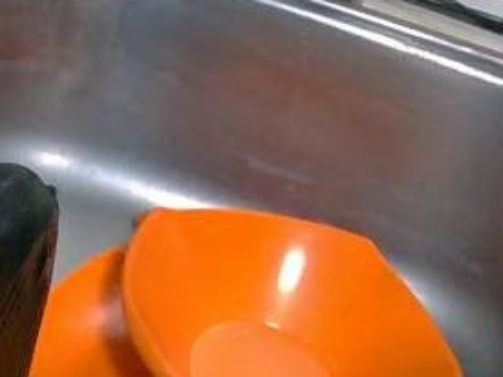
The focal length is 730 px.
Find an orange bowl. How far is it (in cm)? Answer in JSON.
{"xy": [275, 323], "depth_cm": 45.1}
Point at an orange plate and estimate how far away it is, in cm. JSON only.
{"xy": [88, 368], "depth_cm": 38.6}
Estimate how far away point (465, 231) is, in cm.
50.8
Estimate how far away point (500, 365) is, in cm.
47.5
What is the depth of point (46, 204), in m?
0.098
